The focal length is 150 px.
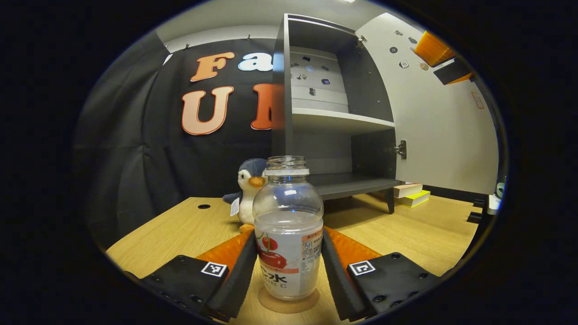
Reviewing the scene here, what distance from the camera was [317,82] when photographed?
0.569 meters

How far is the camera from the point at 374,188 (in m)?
0.326

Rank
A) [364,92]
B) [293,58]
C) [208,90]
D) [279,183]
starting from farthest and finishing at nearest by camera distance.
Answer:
[208,90], [293,58], [364,92], [279,183]

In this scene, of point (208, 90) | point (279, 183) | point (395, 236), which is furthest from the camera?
point (208, 90)

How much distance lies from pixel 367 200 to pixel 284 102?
1.780 feet

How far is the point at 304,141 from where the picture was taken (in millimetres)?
552

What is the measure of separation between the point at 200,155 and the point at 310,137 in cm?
52.9

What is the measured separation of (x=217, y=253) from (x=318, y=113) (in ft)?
1.018

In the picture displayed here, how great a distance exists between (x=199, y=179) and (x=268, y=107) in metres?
0.536

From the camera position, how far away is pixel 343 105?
23.28 inches

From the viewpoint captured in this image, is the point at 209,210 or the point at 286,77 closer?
the point at 286,77

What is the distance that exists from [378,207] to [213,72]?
1.138m

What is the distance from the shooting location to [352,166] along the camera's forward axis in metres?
0.600

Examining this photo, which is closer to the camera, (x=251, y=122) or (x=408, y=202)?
(x=408, y=202)

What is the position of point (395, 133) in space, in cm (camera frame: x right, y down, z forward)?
(32.7, -10.1, 35.3)

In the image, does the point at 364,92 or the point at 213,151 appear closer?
the point at 364,92

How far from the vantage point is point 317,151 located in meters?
0.565

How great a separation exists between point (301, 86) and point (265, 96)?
0.202m

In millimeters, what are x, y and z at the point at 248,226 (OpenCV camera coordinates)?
(-105, 189, 337)

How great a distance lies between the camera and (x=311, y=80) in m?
0.564

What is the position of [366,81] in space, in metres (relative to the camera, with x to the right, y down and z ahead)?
(0.314, -0.373, 0.441)

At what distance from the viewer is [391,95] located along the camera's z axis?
334mm

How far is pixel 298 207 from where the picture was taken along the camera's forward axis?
10.6 cm
